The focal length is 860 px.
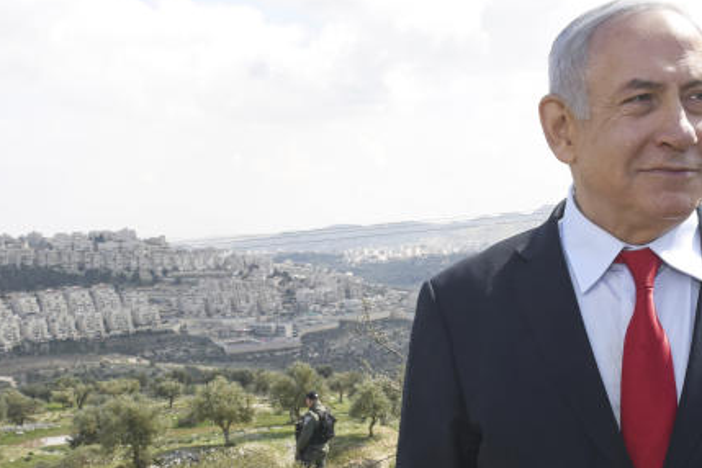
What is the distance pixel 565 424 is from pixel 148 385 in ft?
204

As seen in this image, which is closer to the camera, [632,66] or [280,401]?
[632,66]

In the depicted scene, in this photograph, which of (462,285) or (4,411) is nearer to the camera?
(462,285)

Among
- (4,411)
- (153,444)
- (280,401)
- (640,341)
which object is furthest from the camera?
(4,411)

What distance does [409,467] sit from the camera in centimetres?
144

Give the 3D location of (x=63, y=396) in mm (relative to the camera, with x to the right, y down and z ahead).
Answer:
(-18503, 10701, 57157)

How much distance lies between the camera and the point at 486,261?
5.10ft

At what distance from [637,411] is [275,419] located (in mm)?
35505

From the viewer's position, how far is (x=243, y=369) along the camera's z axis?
67471 millimetres

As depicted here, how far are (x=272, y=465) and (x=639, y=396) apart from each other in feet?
33.8

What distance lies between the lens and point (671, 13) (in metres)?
1.44

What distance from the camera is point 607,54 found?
55.7 inches

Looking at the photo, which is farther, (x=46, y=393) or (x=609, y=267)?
(x=46, y=393)

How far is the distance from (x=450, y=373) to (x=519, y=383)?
13cm

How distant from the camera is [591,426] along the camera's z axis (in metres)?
1.30

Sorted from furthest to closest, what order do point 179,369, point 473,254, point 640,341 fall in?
point 179,369 → point 473,254 → point 640,341

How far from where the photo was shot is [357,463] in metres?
17.0

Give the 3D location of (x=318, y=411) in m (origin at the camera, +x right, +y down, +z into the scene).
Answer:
(-0.47, 2.64, 12.62)

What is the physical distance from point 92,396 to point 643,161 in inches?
2063

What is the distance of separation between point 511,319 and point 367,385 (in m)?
25.2

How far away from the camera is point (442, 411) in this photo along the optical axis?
1.42 m

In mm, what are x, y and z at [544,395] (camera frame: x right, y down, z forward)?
(310, 259, 1339)

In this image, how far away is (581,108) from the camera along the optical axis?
1.46 meters
